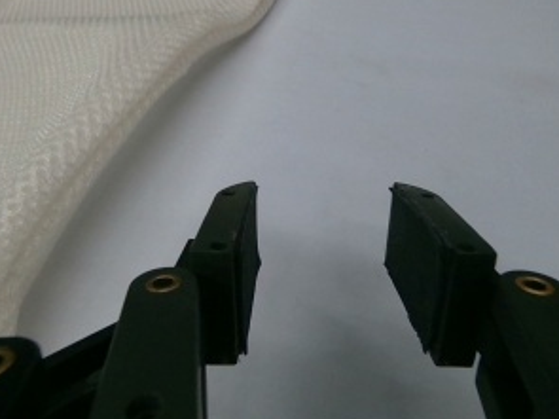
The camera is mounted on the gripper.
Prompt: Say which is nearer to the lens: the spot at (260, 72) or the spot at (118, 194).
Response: The spot at (118, 194)

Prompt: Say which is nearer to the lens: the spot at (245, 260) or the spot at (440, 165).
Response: The spot at (245, 260)

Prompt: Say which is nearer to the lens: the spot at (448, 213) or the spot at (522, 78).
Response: The spot at (448, 213)

